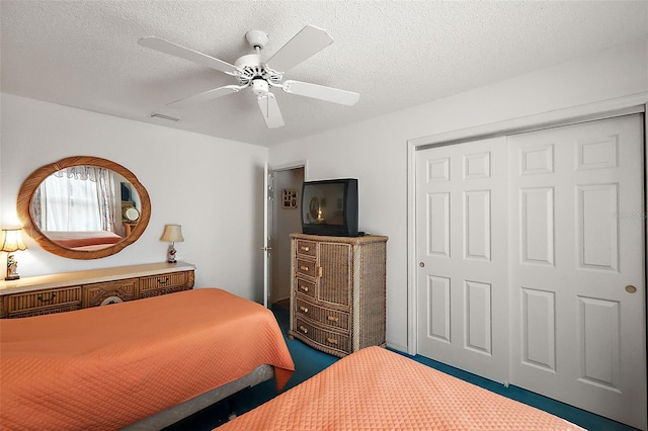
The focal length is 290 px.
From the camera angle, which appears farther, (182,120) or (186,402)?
(182,120)

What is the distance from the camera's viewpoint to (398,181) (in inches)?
113

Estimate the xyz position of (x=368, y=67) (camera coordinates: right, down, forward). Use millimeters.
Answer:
(305, -1027, 2018)

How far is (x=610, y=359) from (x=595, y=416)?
0.40 meters

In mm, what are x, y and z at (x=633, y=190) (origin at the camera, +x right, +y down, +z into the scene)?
(1917, -154, 1806)

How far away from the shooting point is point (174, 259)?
11.2 feet

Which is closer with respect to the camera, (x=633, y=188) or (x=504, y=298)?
(x=633, y=188)

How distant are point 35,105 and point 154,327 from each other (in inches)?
97.6

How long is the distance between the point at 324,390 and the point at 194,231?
10.0 feet

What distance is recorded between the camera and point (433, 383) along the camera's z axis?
118 centimetres

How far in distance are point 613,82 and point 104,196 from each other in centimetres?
429

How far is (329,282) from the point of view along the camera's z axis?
280cm

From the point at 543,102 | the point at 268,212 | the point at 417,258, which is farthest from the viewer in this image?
the point at 268,212

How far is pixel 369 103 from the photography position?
2.68 metres

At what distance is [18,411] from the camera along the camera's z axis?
1.18 metres

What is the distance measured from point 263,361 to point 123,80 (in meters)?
2.34

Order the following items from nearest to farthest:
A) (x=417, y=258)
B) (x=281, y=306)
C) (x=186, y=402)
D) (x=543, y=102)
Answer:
(x=186, y=402), (x=543, y=102), (x=417, y=258), (x=281, y=306)

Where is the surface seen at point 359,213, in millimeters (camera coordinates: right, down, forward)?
(391, -17, 3168)

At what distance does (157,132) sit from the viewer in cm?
337

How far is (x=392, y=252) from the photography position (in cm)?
291

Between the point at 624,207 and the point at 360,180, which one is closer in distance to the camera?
the point at 624,207

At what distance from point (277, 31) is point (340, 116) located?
1.49m

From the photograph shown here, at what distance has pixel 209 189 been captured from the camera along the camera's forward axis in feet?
12.5
